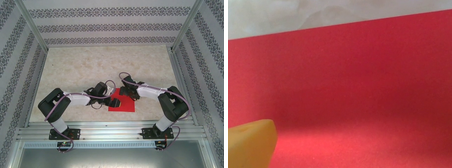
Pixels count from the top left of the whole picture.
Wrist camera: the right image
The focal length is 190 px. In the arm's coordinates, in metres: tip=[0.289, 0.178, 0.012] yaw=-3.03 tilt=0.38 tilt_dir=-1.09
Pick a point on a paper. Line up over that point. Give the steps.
Paper: at (359, 83)
Spot straight below the gripper: (372, 124)
Offset right in the image ≈ -0.006 m
Offset up in the image ≈ 0.021 m
Image right, in the arm's axes = (cos(yaw), sin(yaw)) = (cos(-3.03), sin(-3.03)) = (-0.994, -0.111)
Image up, in the arm's axes = (-sin(yaw), cos(yaw)) = (0.111, -0.994)
Move = offset right × image right + offset up × image up = -0.006 × (-0.994, -0.111) + 0.021 × (0.111, -0.994) = (0.008, -0.020) m
New position = tip + move = (0.289, 0.178) + (0.008, -0.020) = (0.297, 0.158) m
Distance to move = √(0.008² + (-0.020)²) = 0.022 m
Lined up before moving (within 0.02 m)? 0.022 ≥ 0.02, so no
